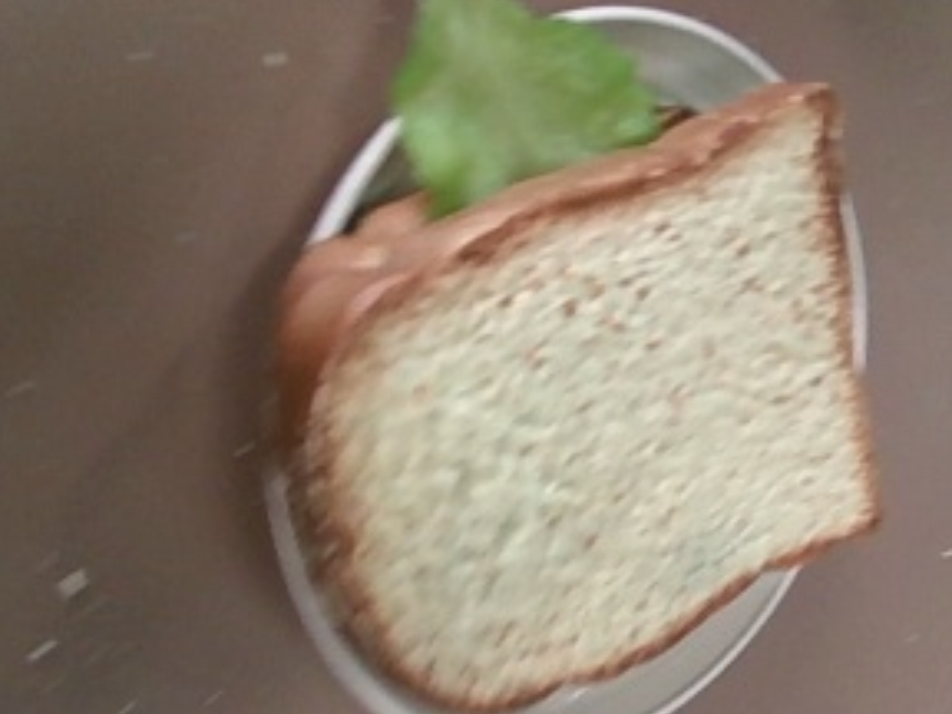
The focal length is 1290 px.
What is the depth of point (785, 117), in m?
0.30
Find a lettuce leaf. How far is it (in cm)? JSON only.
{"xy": [497, 87], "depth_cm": 29.5}
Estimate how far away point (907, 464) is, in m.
0.47
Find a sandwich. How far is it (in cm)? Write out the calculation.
Pixel: (586, 404)
Edge pixels: (447, 709), (709, 113)
Span in pixels = sqrt((709 - 447)**2 + (709 - 113)**2) = 651 px
Physical span ~ 15.0 cm
Depth = focal length * physical span / span in pixels = 1290 * 15.0 / 651 = 29.7 cm
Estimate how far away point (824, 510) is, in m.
0.35
